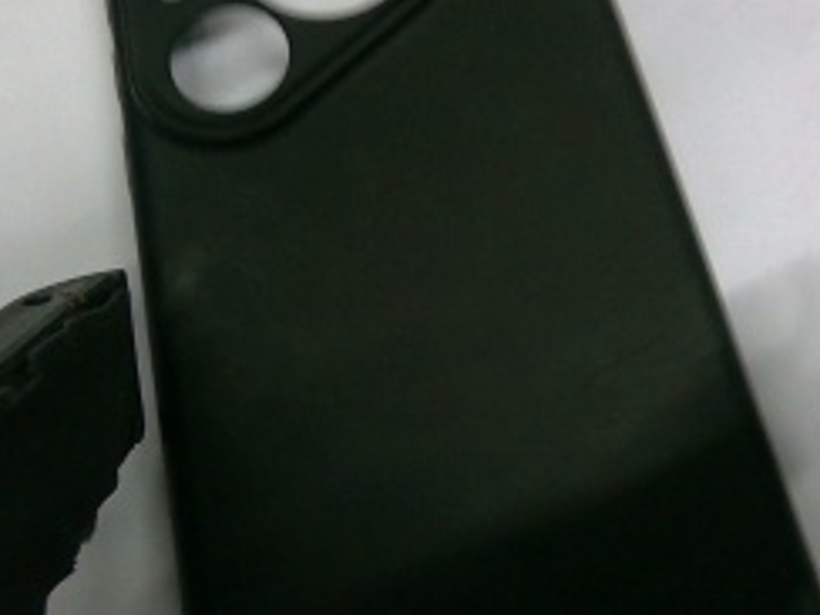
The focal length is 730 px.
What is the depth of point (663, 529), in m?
0.091
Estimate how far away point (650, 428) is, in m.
0.094
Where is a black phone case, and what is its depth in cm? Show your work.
Location: (431, 314)
Edge pixels: (150, 315), (697, 248)
Size in the image = √((697 − 150)² + (315 − 248)²) = 551 px
Real size ≈ 7.4 cm
Depth = focal length × real size / size in the image = 730 × 7.4 / 551 = 9.8 cm
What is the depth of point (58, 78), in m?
0.116
